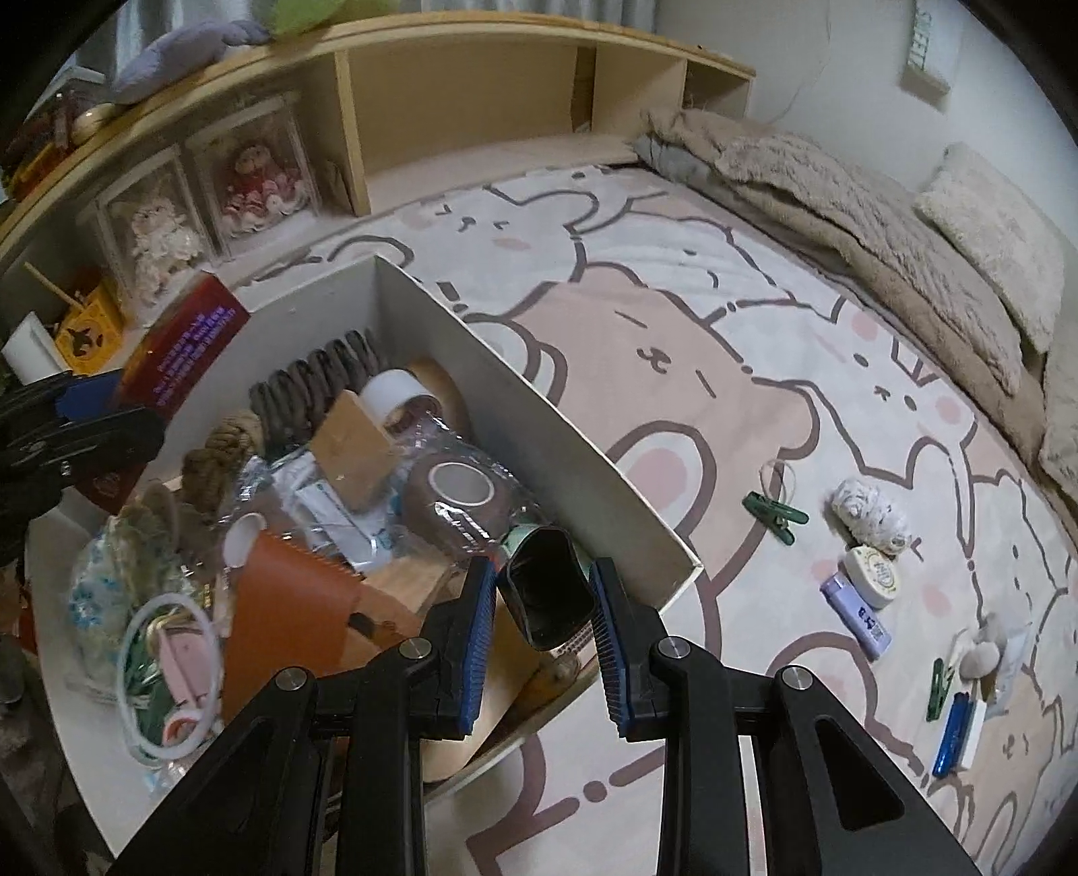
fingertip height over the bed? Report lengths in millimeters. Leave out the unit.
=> 132
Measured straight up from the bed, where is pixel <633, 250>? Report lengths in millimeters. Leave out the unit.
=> 0
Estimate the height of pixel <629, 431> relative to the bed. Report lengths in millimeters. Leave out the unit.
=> 0
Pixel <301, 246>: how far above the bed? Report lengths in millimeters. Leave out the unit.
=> 29
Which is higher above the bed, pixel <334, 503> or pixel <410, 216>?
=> pixel <334, 503>
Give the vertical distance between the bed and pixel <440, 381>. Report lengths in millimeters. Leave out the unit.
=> 78
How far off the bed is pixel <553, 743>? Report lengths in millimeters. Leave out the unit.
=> 20
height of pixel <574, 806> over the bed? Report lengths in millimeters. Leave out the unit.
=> 24
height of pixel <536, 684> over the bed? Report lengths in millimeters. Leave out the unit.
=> 103
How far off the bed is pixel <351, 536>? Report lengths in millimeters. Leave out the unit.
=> 70
